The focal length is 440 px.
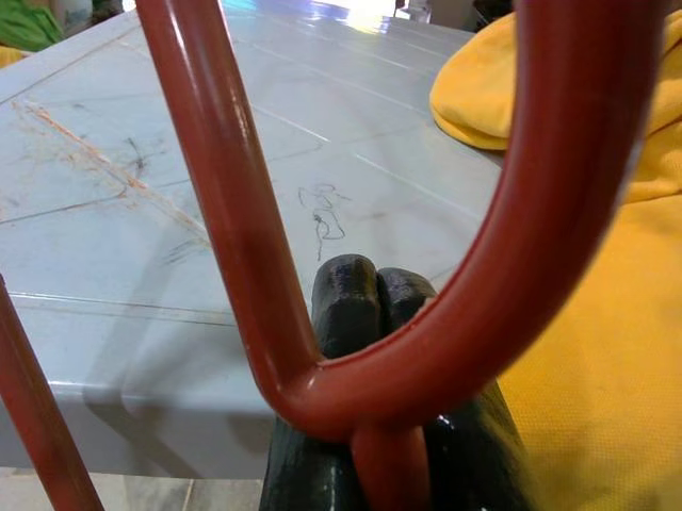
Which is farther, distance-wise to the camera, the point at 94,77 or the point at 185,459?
the point at 94,77

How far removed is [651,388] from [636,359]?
0.011 metres

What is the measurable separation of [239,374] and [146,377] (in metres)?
0.025

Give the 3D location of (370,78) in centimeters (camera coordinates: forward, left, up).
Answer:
(40.2, -2.3, 16.6)

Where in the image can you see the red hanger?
(513, 257)

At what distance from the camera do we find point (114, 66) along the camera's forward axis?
1.046 feet

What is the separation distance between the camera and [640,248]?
18.7cm

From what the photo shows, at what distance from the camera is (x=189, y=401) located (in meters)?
0.117

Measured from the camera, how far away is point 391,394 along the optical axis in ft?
0.190

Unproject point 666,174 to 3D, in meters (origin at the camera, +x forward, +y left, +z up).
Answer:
(0.205, -0.153, 0.040)

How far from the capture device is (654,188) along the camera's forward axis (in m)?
0.206

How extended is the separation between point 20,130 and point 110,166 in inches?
2.39

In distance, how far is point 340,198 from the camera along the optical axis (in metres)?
0.213

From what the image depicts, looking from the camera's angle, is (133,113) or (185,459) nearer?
(185,459)

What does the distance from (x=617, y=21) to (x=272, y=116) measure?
0.262 m

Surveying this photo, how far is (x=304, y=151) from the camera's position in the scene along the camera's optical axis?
25.1 cm

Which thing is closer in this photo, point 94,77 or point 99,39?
point 94,77

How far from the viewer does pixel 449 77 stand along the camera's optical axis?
328mm
